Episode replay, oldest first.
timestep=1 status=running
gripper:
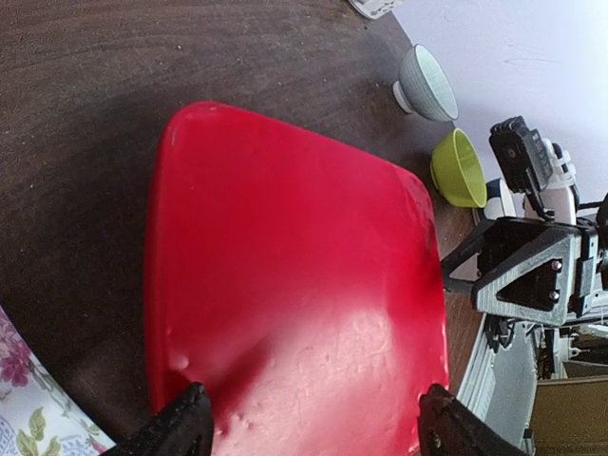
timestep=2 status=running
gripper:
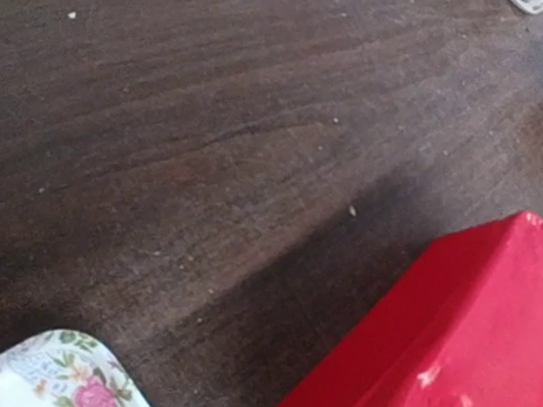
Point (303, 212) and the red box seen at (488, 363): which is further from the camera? Point (303, 212) is more distant.
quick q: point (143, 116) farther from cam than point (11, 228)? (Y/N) Y
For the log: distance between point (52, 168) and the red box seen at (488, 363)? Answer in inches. approx 7.8 in
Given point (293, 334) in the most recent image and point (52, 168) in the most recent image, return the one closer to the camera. Point (52, 168) in the most recent image is closer.
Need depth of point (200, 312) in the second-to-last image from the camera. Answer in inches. Point (200, 312) in the second-to-last image sits about 4.0 in away.
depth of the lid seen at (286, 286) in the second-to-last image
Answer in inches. I'd say 4.9 in.
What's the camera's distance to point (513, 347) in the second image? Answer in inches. About 7.0 in.
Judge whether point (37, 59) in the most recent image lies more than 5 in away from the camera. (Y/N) Y
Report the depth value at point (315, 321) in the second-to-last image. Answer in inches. I'd estimate 5.1 in.
